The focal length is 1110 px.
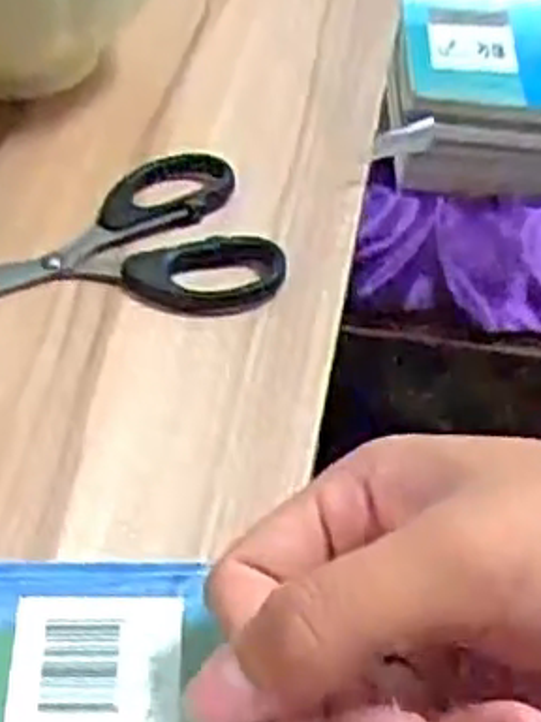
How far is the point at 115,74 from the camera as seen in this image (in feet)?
1.47

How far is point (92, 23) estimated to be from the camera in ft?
1.37

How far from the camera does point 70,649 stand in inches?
10.35

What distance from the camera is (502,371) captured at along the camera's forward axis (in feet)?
2.90

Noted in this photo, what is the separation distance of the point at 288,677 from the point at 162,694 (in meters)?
0.07

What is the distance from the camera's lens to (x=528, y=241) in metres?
0.88

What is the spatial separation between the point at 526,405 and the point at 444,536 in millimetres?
713

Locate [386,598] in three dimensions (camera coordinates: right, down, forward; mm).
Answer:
(21, 43, 198)

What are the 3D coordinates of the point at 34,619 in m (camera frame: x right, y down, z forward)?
(-0.058, 0.063, 0.268)

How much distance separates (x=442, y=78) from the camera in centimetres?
86.6

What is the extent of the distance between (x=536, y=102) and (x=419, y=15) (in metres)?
0.15

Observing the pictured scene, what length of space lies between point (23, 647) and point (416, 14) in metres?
0.80

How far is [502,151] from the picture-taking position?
0.87 metres

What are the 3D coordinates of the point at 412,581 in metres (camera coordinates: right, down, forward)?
(0.026, 0.040, 0.200)

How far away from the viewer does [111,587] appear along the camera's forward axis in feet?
0.91

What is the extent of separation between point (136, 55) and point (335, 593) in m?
0.29

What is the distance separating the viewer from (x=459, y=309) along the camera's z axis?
2.868ft

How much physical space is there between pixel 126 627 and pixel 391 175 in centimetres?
66.5
